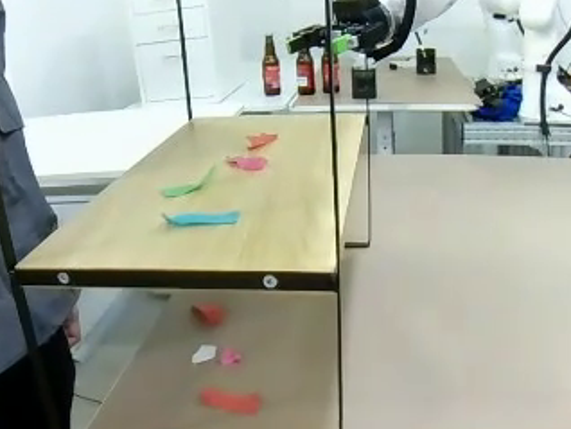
Find the distance between the shelf at pixel 203,214 and the camera. Round it.
Answer:
17 inches
i need the depth for point 78,33
Round it.
Answer:
111 inches
Which of point 535,345 and point 413,270 is at the front, depth-wise?
Answer:
point 535,345
How distant is the shelf at pixel 203,214 from point 535,345? Round it.
Answer:
13 inches
Find the depth of point 559,262. Round it.
Answer:
28 inches
depth from camera for point 397,72
Round it.
Answer:
108 inches
Kindly provide the distance between point 78,33 and point 281,347. Round it.
Answer:
103 inches
